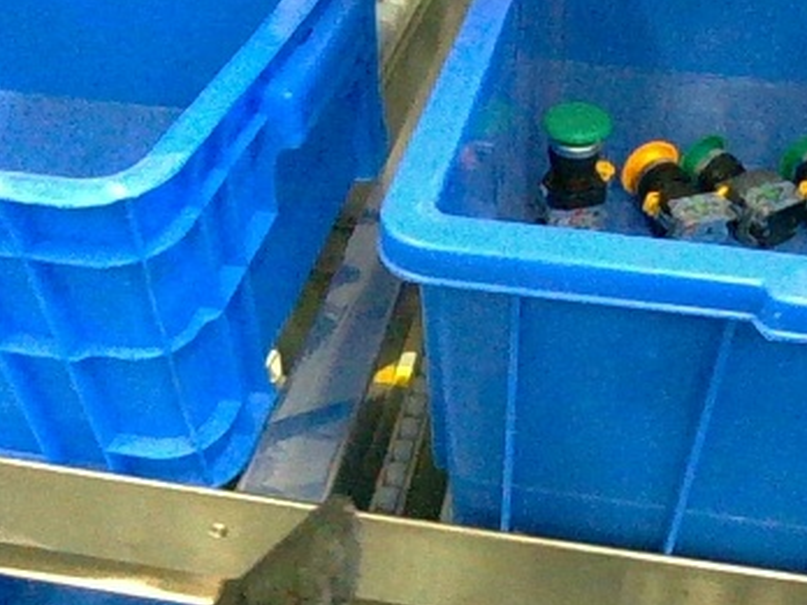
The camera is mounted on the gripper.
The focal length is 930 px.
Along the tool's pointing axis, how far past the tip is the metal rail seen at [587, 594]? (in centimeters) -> 18.4
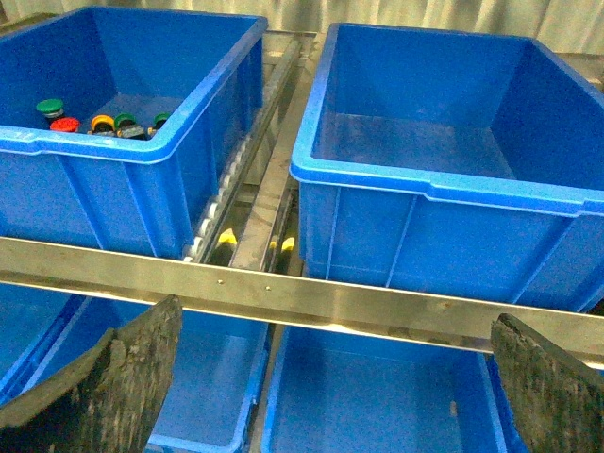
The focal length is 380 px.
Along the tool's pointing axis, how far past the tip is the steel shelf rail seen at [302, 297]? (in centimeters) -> 22.5
